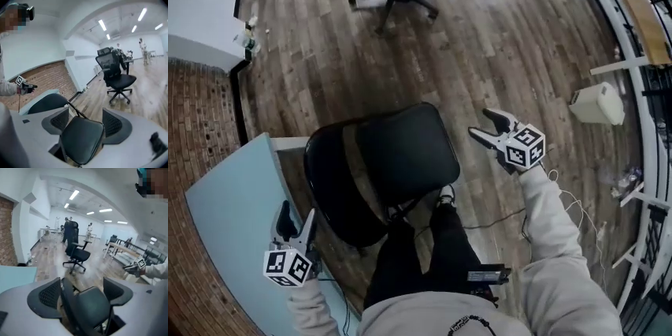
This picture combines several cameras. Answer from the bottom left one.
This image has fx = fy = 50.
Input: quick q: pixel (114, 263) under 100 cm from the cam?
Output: Nope.
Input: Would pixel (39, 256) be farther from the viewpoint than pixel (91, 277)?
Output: Yep.
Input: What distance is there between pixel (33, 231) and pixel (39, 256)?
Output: 133 cm.
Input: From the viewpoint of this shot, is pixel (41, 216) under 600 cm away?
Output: Yep.
